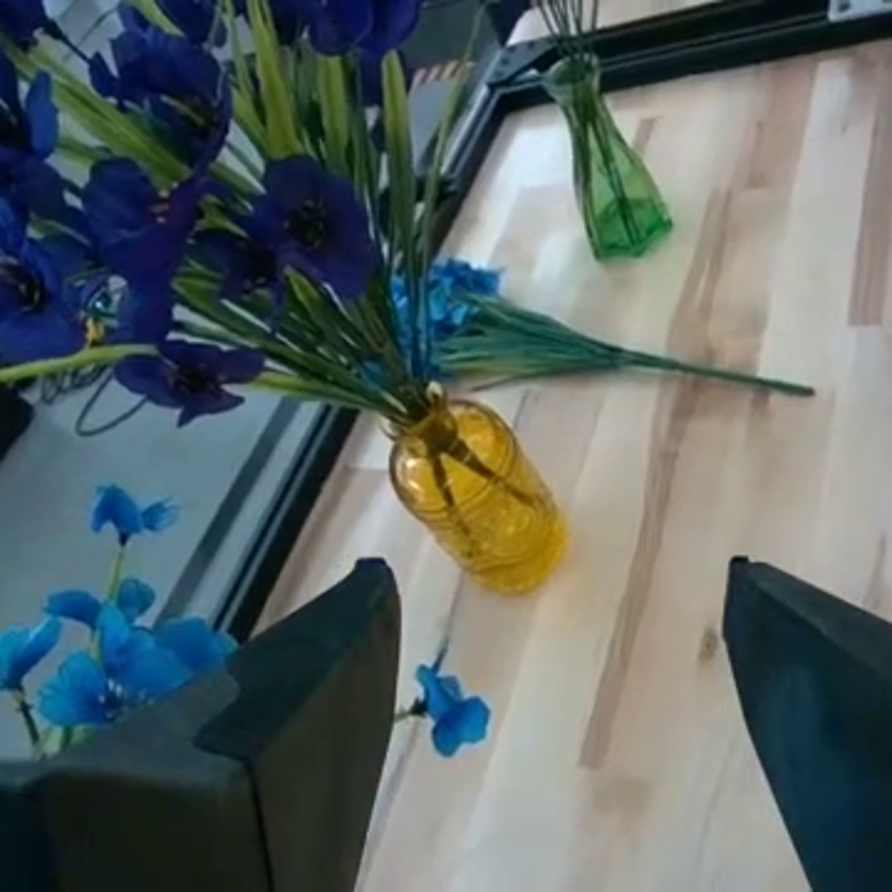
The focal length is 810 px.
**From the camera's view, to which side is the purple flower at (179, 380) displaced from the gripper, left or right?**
left

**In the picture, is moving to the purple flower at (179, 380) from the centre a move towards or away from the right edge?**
away from

